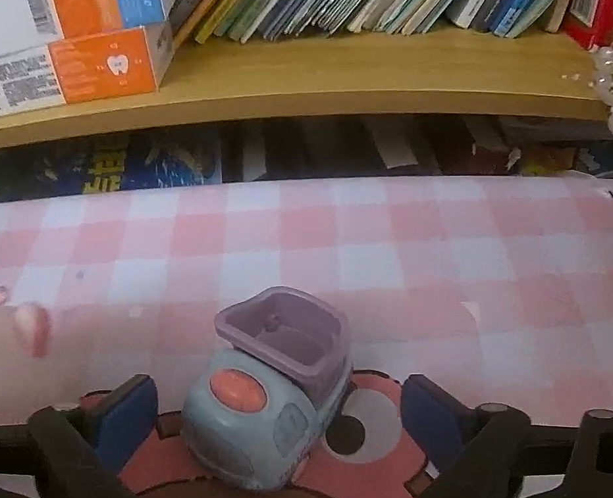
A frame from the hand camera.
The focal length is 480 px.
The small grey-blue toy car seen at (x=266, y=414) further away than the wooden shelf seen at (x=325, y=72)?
no

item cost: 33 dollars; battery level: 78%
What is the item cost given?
The item cost is 33 dollars.

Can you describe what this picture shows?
A toy vehicle sits between two gripper fingers on a pink and white checked surface, with a wooden shelf of books and boxes behind it.

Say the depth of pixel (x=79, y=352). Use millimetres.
184

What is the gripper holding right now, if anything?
Nothing

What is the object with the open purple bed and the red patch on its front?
A toy truck

